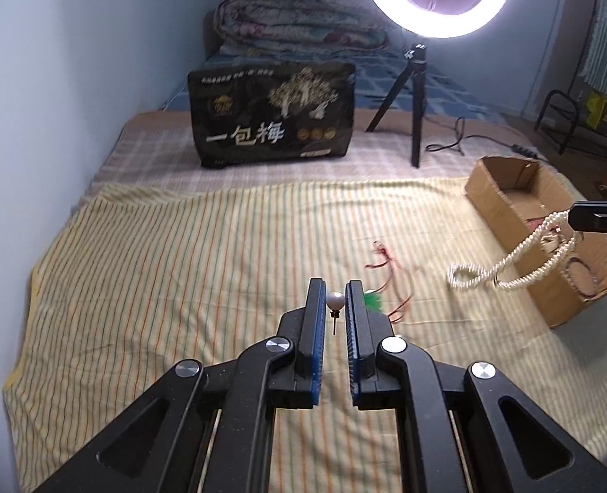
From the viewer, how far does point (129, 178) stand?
38.9cm

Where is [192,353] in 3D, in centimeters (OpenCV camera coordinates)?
(-9.9, 9.6, 23.5)

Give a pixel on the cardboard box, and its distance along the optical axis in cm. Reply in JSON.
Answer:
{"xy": [498, 204], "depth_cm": 31.1}

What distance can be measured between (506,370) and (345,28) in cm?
119.1

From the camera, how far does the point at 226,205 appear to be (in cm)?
35.3

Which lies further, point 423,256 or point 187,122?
point 187,122

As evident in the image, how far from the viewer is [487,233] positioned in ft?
1.123

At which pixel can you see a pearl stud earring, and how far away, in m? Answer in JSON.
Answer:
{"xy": [335, 302], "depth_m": 0.122}

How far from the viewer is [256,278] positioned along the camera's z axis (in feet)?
0.958

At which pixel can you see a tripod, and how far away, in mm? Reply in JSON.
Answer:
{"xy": [418, 92], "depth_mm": 395}

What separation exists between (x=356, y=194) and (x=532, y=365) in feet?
1.016

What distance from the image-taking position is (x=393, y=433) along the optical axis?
0.197 m

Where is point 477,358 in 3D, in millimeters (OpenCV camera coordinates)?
(164, 115, 234)

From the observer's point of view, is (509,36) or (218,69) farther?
(509,36)

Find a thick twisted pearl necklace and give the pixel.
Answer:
(503, 263)

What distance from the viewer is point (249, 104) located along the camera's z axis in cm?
36.3

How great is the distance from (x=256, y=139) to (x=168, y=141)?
0.191m

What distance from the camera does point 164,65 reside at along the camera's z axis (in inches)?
23.61

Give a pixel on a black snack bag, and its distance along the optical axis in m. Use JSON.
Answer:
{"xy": [276, 121], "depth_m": 0.388}

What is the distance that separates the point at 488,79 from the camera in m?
1.490

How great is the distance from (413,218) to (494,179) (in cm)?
17.8
